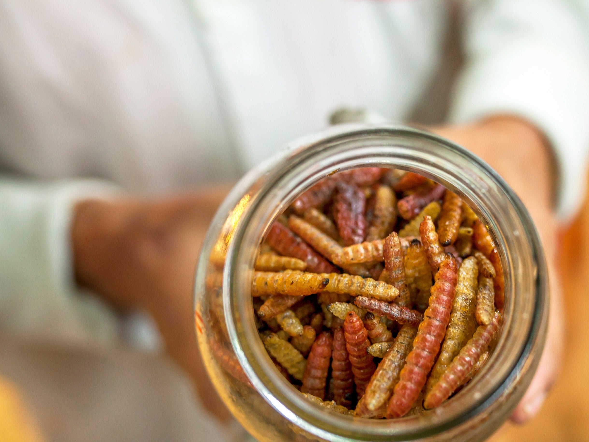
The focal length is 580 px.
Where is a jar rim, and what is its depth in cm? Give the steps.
Location: (349, 157)
Edges: (303, 138), (452, 428)
Size in the image = sqrt((452 - 303)^2 + (428 - 138)^2) = 326 px
Physical size: about 9.5 cm
Distance = focal length * physical size / size in the image = 580 * 9.5 / 326 = 16.9 cm
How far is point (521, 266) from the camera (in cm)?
16.8
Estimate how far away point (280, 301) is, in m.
0.174
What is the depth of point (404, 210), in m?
0.182
